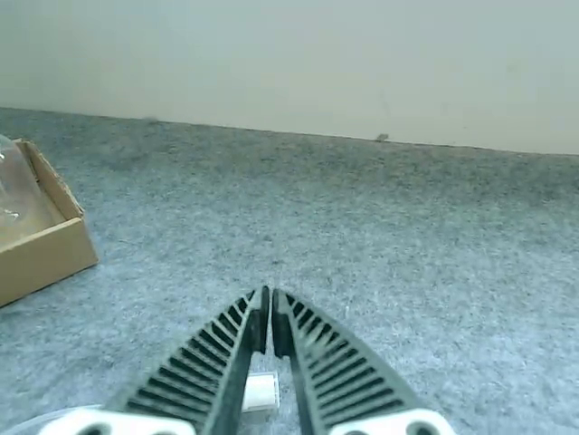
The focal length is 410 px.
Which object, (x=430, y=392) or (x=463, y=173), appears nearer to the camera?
(x=430, y=392)

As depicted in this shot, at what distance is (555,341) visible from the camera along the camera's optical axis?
0.770ft

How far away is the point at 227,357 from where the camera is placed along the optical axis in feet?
0.327

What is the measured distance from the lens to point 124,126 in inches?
18.07

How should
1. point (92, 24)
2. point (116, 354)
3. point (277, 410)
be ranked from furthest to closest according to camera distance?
1. point (92, 24)
2. point (116, 354)
3. point (277, 410)

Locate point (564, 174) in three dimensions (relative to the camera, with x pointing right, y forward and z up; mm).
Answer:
(237, 367, 39)

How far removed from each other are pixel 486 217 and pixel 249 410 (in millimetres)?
232

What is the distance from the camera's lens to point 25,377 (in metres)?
0.220

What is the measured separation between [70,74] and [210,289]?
34.2 centimetres

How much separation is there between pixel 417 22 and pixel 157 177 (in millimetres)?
271

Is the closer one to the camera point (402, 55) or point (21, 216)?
point (21, 216)

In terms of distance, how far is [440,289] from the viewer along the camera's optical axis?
0.880ft

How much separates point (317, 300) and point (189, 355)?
0.556ft

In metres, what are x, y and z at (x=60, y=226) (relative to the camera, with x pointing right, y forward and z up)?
(-0.151, 0.258, -0.005)

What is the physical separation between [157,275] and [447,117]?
30.7cm

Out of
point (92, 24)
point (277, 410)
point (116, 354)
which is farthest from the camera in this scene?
point (92, 24)

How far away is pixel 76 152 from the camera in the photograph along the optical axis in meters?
0.411

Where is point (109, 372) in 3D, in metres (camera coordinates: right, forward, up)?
(-0.104, 0.223, -0.084)

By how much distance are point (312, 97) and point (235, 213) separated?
0.162m

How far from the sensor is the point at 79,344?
23.7 cm

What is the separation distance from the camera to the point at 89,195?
0.355m

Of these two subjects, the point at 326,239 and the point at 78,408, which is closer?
the point at 78,408

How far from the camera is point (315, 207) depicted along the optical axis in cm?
34.2
